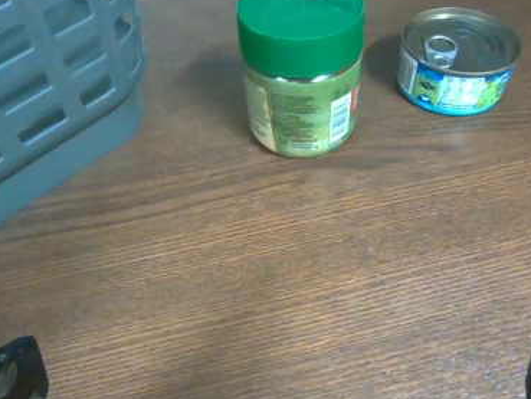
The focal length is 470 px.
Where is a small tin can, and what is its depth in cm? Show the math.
Pixel: (461, 48)
Opposite edges: (401, 55), (512, 68)
Size in the image = √((512 − 401)² + (68 − 55)²) = 112 px
Actual size ≈ 6.8 cm
Depth = focal length × actual size ÷ size in the image = 470 × 6.8 ÷ 112 = 28.5 cm
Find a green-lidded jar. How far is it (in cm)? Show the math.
Pixel: (301, 9)
Opposite edges: (245, 64), (360, 64)
Size in the image = 360 − 245 = 115 px
Actual size ≈ 6.1 cm
Depth = focal length × actual size ÷ size in the image = 470 × 6.1 ÷ 115 = 24.9 cm
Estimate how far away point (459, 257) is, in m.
0.239
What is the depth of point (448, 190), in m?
0.266
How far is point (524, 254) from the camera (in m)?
0.239
